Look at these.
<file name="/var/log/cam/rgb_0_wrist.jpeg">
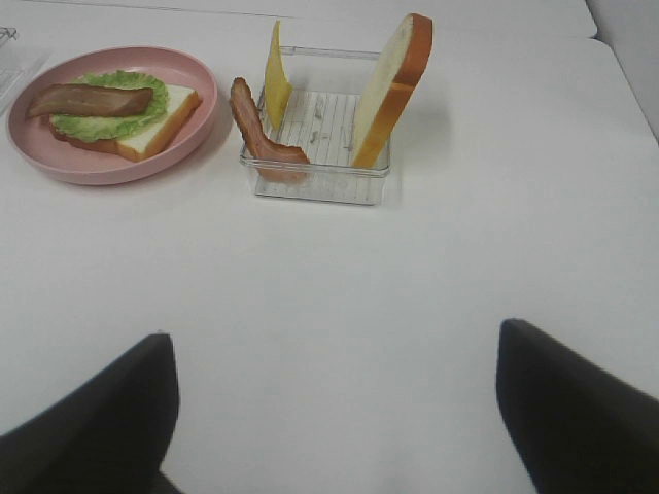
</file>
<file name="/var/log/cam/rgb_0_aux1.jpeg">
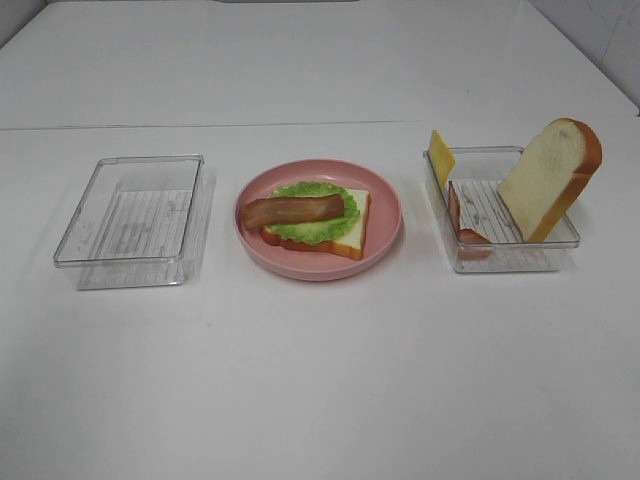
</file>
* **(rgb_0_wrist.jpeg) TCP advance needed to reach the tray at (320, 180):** 339 mm
